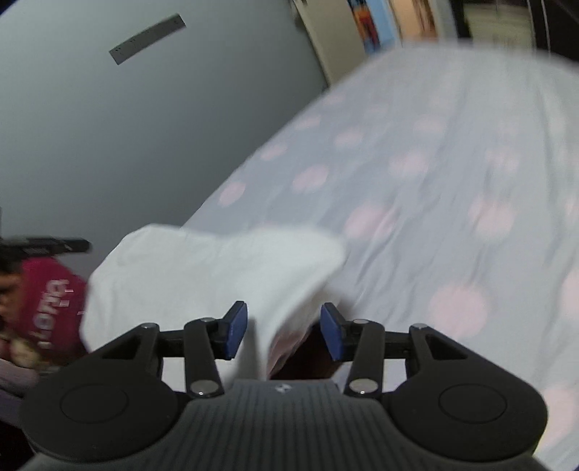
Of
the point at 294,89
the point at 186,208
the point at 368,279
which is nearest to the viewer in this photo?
the point at 368,279

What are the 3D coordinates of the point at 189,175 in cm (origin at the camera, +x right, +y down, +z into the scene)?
(-50.8, -35.3, 130.9)

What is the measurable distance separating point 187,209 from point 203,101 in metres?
0.581

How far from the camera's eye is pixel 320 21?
141.2 cm

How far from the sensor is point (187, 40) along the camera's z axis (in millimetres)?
1034

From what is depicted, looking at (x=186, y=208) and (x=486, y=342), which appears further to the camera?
(x=186, y=208)

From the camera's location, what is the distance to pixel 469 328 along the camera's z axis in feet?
0.803

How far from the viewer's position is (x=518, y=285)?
240 millimetres

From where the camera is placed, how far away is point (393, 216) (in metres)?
0.388

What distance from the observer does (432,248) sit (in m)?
0.328

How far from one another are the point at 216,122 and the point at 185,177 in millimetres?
346

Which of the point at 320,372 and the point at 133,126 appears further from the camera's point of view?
the point at 133,126

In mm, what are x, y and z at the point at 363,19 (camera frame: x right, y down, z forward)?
(970, -2870, 2479)

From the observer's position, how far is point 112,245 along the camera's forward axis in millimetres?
1118

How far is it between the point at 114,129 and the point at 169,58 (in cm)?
45.1

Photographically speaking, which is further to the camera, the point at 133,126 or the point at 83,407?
the point at 133,126

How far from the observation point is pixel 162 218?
4.157 feet

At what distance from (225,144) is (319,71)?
0.938 metres

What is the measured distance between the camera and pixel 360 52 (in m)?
1.845

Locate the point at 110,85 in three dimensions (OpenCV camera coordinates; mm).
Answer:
(-809, -725, 888)

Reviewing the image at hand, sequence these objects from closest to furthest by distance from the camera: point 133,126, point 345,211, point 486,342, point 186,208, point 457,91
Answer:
1. point 486,342
2. point 345,211
3. point 457,91
4. point 133,126
5. point 186,208

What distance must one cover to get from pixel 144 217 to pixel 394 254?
1213 millimetres

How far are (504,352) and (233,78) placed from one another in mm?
1598
